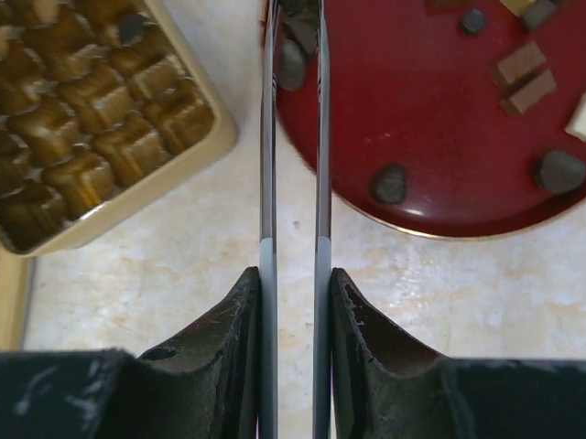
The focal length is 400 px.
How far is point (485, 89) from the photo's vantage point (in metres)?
0.304

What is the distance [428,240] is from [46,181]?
0.290 metres

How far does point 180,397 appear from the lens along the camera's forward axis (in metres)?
0.048

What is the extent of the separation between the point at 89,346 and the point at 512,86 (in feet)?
1.324

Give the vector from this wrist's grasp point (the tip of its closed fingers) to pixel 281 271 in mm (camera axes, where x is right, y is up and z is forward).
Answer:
(-11, -21, 177)

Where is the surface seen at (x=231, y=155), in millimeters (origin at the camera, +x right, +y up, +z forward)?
(-50, 52, 325)

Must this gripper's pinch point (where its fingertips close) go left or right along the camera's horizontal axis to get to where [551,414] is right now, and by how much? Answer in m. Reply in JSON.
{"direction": "right", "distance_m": 0.018}

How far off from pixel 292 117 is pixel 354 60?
67 millimetres

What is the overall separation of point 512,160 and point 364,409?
0.301 meters

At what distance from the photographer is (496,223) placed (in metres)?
0.299

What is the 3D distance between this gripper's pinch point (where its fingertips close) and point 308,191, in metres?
0.178

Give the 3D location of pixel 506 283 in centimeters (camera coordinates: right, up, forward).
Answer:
(17.4, -5.2, 31.2)

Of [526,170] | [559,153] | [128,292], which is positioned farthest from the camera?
[128,292]

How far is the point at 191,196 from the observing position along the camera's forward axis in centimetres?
32.9

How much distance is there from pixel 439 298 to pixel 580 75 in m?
0.207

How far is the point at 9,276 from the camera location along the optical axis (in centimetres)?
32.7

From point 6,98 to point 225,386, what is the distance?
1.073 ft

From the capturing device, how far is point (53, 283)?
0.341 metres

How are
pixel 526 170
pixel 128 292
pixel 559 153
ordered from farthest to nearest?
pixel 128 292 → pixel 526 170 → pixel 559 153

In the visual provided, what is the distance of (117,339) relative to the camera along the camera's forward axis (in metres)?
0.339

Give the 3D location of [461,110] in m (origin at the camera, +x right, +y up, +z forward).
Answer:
(0.133, 0.086, 0.306)

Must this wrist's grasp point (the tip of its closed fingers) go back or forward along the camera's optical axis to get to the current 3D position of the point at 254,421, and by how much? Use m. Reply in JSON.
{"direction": "back", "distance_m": 0.047}

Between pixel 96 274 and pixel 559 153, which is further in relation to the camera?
pixel 96 274

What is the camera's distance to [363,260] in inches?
12.62

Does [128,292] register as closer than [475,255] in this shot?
No

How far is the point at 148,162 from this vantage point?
1.048 ft

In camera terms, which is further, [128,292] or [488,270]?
[128,292]
